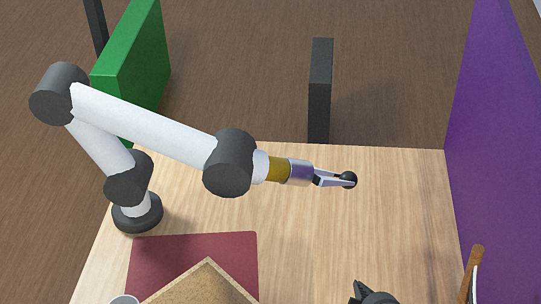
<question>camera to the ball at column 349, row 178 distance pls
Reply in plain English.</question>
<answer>Close to 4.5 ft.</answer>
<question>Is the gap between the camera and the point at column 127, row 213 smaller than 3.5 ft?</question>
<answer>no</answer>
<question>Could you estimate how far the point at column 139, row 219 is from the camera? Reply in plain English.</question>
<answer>Looks like 4.9 ft.</answer>
